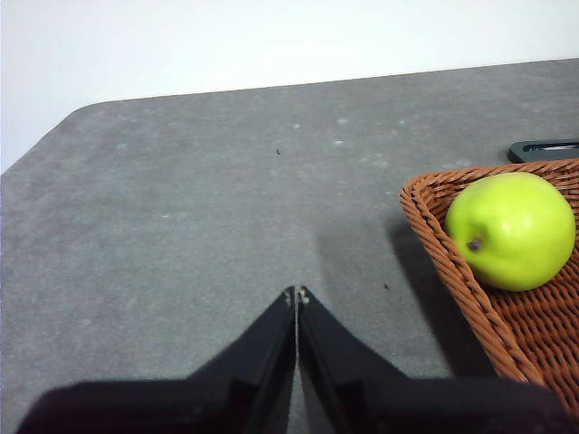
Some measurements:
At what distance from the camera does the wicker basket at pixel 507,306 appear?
260 mm, roughly.
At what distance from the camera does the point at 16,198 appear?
452 mm, roughly.
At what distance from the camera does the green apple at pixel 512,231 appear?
231 mm, roughly.
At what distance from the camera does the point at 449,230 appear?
260 mm, roughly.
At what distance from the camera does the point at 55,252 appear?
363 mm, roughly.
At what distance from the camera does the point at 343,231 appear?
363 mm, roughly.
